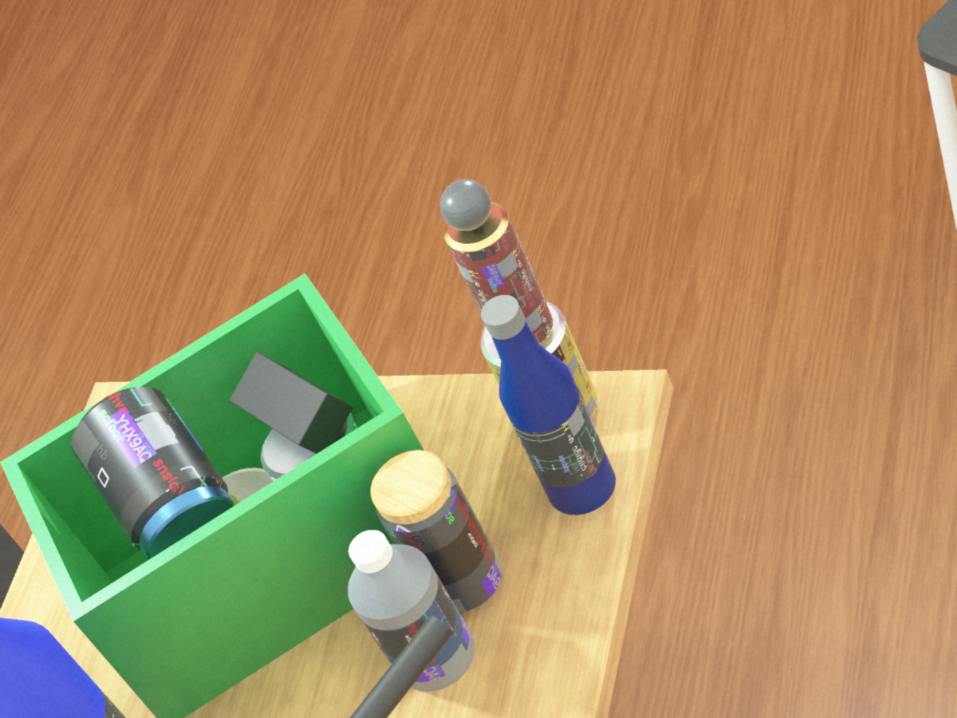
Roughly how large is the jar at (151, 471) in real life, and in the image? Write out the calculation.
True size ≈ 13.1 cm
Opposite edges: (103, 398), (191, 532)
Apparent size = √((191 - 103)² + (532 - 398)²) = 160 px
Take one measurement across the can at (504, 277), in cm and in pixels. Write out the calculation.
True size ≈ 5.2 cm
Opposite edges: (471, 293), (529, 266)
Apparent size = √((529 - 471)² + (293 - 266)²) = 64 px
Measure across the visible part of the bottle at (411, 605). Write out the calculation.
True size ≈ 6.7 cm
Opposite edges: (368, 631), (443, 586)
Apparent size = √((443 - 368)² + (631 - 586)²) = 87 px
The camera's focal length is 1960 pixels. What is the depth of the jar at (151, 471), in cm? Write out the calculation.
Distance = focal length × true size / apparent size = 1960 × 13.1 / 160 = 160.5 cm
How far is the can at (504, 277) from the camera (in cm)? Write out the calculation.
Distance = focal length × true size / apparent size = 1960 × 5.2 / 64 = 159.2 cm
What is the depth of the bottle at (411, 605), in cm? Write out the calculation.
Distance = focal length × true size / apparent size = 1960 × 6.7 / 87 = 150.9 cm
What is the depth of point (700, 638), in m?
2.52
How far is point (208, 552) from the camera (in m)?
1.53
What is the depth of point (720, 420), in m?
2.73
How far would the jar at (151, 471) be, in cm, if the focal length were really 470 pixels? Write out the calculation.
Distance = focal length × true size / apparent size = 470 × 13.1 / 160 = 38.5 cm
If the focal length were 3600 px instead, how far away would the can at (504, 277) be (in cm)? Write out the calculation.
Distance = focal length × true size / apparent size = 3600 × 5.2 / 64 = 292.5 cm
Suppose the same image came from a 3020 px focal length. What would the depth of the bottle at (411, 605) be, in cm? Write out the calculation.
Distance = focal length × true size / apparent size = 3020 × 6.7 / 87 = 232.6 cm
